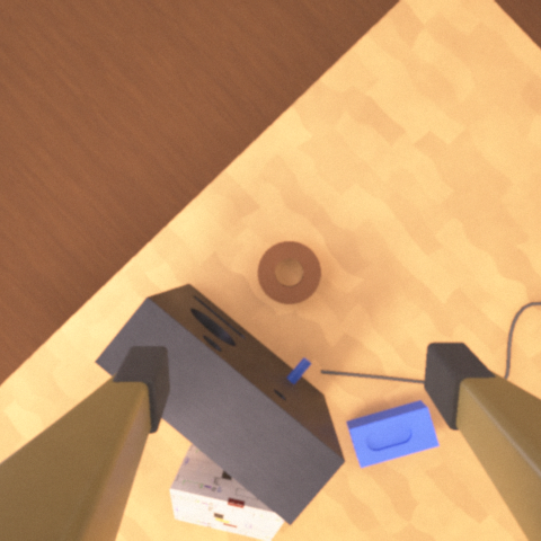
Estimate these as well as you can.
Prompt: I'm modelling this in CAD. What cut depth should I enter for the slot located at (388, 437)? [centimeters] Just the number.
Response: 0.5

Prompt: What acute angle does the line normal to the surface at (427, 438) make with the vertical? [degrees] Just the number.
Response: 0

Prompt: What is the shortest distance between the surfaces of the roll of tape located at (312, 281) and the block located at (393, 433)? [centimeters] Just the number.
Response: 14.8

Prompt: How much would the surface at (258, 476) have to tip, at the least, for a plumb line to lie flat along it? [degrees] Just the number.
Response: 90

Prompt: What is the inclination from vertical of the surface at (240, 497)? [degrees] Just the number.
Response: 0

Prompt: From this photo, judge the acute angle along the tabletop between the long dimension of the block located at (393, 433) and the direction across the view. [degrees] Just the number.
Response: 17

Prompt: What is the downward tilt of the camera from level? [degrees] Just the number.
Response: 88

